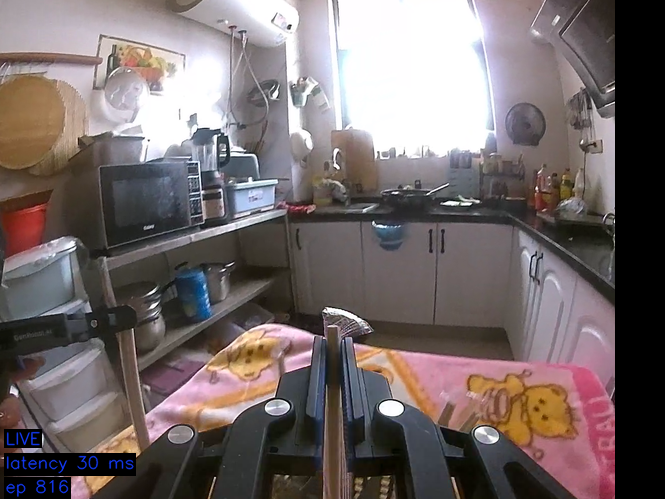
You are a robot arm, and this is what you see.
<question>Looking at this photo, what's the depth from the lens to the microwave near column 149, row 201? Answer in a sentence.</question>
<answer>From where the picture was taken, the microwave near column 149, row 201 is about 96.2 centimeters away.</answer>
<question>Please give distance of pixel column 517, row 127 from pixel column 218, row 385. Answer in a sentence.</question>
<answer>The vector from pixel column 517, row 127 to pixel column 218, row 385 has a length of 214.2 centimeters.</answer>
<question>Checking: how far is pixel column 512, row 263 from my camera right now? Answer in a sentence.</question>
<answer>Pixel column 512, row 263 has a depth from the camera of 132.4 centimeters.</answer>
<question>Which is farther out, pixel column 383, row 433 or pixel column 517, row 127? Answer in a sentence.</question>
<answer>Of pixel column 383, row 433 and pixel column 517, row 127, the one farther from the camera is pixel column 517, row 127.</answer>
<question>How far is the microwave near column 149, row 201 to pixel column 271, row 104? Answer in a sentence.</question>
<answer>The segment joining the microwave near column 149, row 201 and pixel column 271, row 104 has a length of 132.2 centimeters.</answer>
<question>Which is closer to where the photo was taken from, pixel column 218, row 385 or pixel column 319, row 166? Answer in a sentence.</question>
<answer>For pixel column 218, row 385 versus pixel column 319, row 166, closer to the camera is pixel column 218, row 385.</answer>
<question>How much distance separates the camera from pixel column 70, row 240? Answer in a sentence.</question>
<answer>The z-distance from the camera to pixel column 70, row 240 is 69.9 centimeters.</answer>
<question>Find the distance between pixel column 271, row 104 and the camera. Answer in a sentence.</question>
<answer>Seen from the camera, pixel column 271, row 104 lies at a depth of 195.4 centimeters.</answer>
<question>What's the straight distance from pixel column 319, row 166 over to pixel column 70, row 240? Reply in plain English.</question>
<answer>Straight-line distance, pixel column 319, row 166 to pixel column 70, row 240: 179.2 centimeters.</answer>
